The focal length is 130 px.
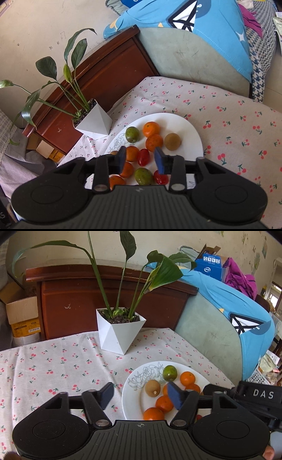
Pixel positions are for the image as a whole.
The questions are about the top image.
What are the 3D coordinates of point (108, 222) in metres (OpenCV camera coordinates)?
(-0.011, 0.037, 0.035)

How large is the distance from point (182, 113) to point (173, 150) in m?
0.085

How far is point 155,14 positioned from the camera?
9.50 inches

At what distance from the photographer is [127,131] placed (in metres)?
0.258

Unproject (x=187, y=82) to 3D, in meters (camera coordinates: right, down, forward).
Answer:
(0.121, -0.090, 0.301)

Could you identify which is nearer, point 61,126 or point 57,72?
point 61,126

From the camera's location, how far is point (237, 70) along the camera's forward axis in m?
0.193

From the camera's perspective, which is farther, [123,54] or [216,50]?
[123,54]

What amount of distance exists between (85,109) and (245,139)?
0.346 meters

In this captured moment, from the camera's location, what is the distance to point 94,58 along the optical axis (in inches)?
12.80

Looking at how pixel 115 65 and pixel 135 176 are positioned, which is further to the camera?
pixel 115 65

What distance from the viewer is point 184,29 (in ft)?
0.715

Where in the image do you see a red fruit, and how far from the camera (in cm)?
(143, 157), 21.4 cm

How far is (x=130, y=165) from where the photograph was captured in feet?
0.705

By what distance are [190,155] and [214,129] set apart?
61 mm

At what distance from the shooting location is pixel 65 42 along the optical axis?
0.559m

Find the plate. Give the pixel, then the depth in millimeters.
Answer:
[190, 130], 202 millimeters

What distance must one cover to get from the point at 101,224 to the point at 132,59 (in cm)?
42.8

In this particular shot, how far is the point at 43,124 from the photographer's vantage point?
1.080 feet
